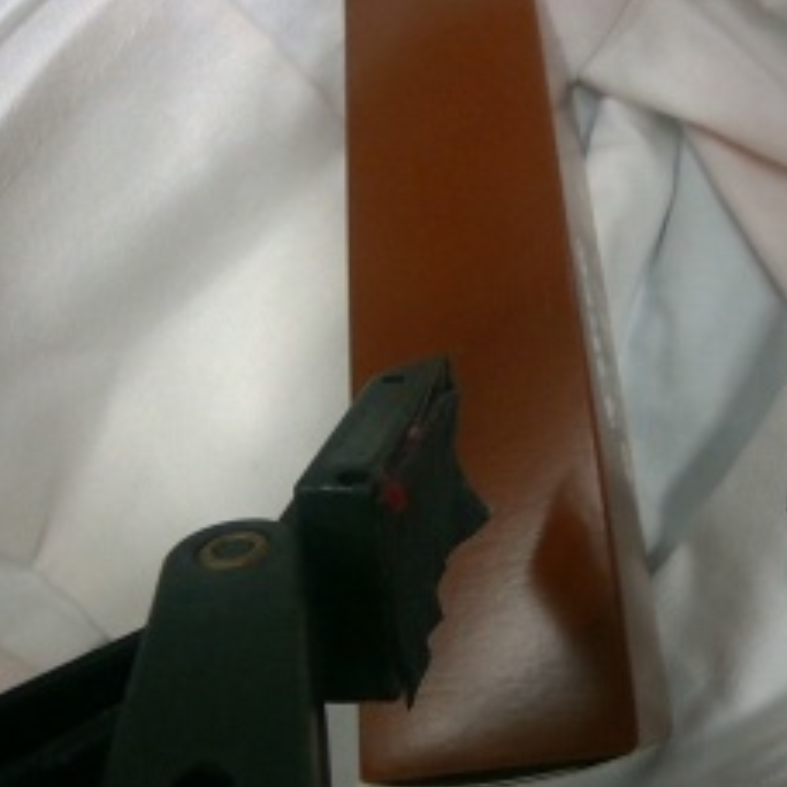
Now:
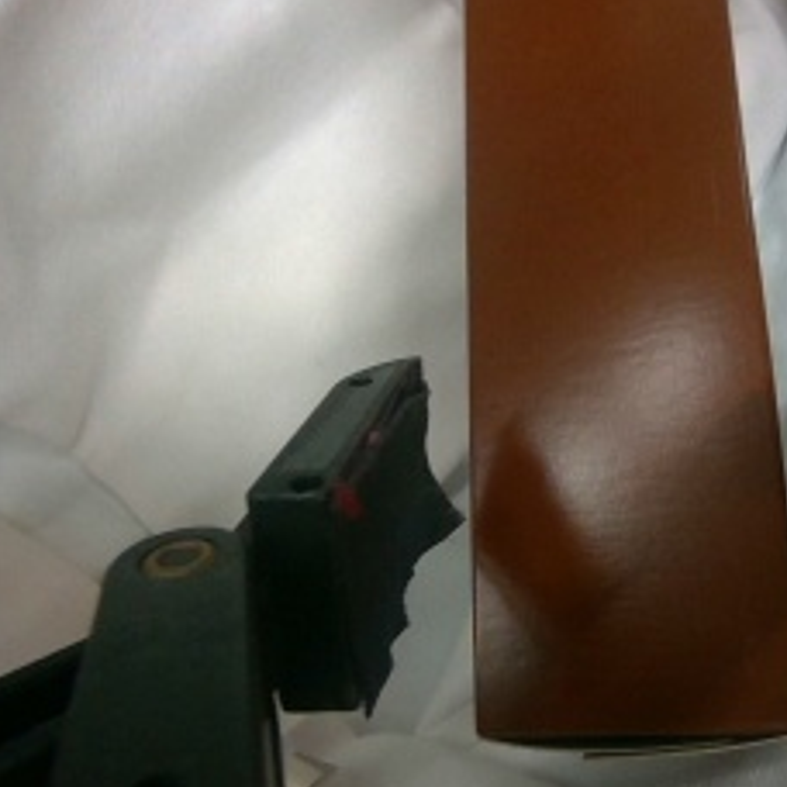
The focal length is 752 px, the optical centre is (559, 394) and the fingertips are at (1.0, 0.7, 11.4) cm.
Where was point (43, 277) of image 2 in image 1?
out of view
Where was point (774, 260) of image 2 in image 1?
[658, 339]
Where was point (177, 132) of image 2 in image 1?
[119, 277]
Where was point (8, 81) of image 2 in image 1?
out of view
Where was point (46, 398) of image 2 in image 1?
[6, 517]
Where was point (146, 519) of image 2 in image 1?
[103, 623]
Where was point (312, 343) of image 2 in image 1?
[246, 451]
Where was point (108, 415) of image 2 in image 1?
[65, 529]
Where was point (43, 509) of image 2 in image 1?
[5, 619]
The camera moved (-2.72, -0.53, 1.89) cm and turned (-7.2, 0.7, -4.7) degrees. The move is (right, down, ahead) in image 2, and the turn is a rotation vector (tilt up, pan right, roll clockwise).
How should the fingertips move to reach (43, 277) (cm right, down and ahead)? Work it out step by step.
In image 1: out of view, so can't triangulate
Estimated depth ≈ 15.8 cm
Right of the camera ≈ -11.0 cm
Down from the camera ≈ -2.5 cm
From the fingertips = (right, down, depth) - fingertips = (-11.0, -2.5, 15.8) - (1.0, 0.7, 11.4) = (-12.0, -3.2, 4.4) cm
Would the fingertips close on that exact spot? no
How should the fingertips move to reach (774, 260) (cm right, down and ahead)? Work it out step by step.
In image 1: (658, 339)
Lens distortion: small
With the camera's turn undone = (658, 339) rotated by (7.2, -0.7, 4.7) degrees = (658, 251)
Shift in x = 658 - 774 = -116 px
Pixels from centre = 658 - 559 = 99 px
Depth = (focal length · move right - pixels from centre · move ahead) / shift = (752 · (-2.72) - 99 · 1.89) / (-116) = (-2045.44 - 187.11) / (-116) = -2232.55 / (-116) = 19.2 cm
Right of the camera = (x - centre x) · depth / focal length = (774 - 559) · 19.2 / 752 = 5.5 cm
Down from the camera = (y - centre y) · depth / focal length = (260 - 394) · 19.2 / 752 = -3.4 cm
From the fingertips = (right, down, depth) - fingertips = (5.5, -3.4, 19.2) - (1.0, 0.7, 11.4) = (4.5, -4.1, 7.8) cm
Would the fingertips close on that exact spot? no
